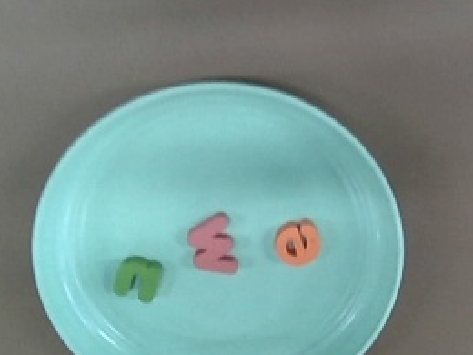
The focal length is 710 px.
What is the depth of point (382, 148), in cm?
39.4
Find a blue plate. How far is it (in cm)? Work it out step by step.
Pixel: (253, 341)
Edges: (33, 248), (402, 248)
Size in pixels = 402 - 33 = 369 px
Physical size ~ 19.8 cm
Distance from the camera = focal length * physical size / size in pixels = 710 * 19.8 / 369 = 38.1 cm
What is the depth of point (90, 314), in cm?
39.6
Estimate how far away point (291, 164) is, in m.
0.39
